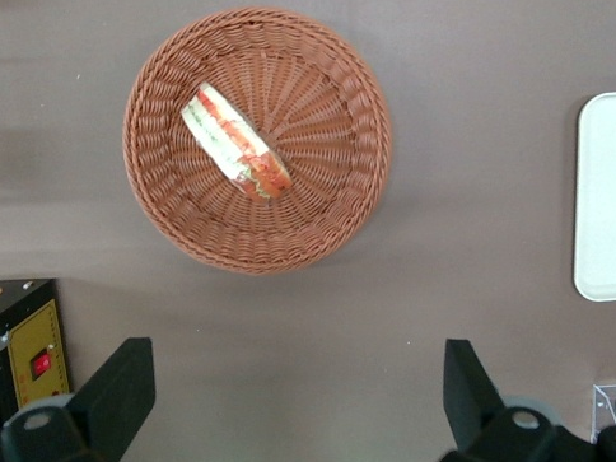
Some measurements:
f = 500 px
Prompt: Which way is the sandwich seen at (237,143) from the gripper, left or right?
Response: Left.

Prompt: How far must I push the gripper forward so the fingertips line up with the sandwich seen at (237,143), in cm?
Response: 33.6 cm.

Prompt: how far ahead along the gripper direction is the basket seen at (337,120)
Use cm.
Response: 43.7 cm.

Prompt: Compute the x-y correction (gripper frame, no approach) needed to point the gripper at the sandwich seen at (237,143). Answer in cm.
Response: 8.7 cm left, then 4.2 cm up.

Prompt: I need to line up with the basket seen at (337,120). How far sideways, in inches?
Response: 0.5 in right.

